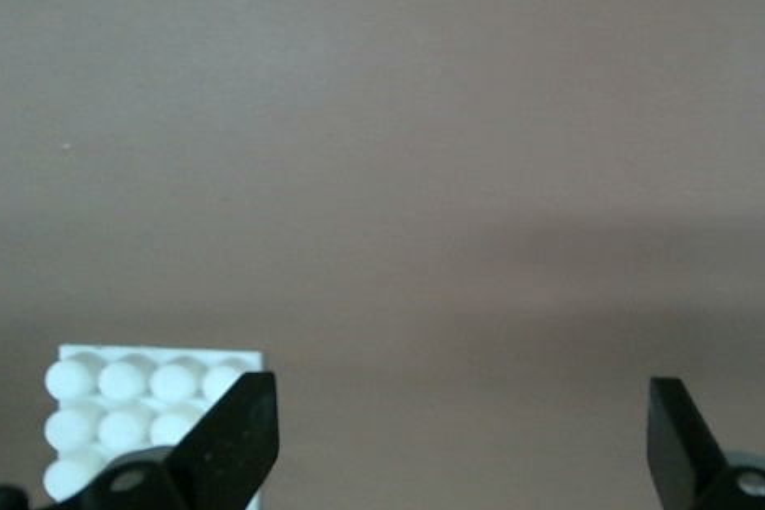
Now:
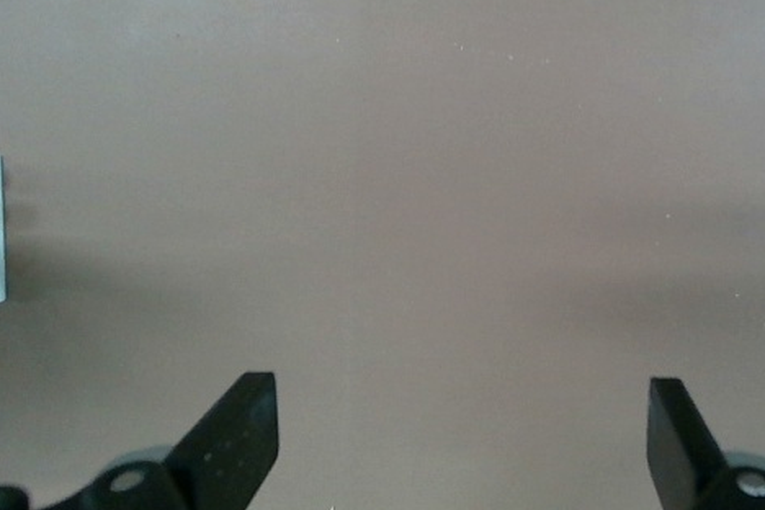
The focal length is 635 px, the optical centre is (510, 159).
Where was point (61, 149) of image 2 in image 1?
[337, 339]
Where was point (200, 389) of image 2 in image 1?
out of view
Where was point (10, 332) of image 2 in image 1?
out of view
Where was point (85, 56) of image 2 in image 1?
[374, 221]
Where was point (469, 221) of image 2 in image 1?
out of view
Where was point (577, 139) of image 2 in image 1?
out of view
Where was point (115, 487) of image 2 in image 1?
on the gripper
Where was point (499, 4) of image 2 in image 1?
out of view
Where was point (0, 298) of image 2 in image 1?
out of view
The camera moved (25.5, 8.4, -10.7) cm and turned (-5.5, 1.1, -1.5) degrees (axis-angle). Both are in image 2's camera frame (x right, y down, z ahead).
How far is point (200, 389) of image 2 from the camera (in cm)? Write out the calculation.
Same point in image 1: out of view, so can't triangulate
Depth ≈ 56.6 cm
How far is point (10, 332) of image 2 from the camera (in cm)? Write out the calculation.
Same point in image 1: out of view, so can't triangulate
Depth ≈ 54.9 cm
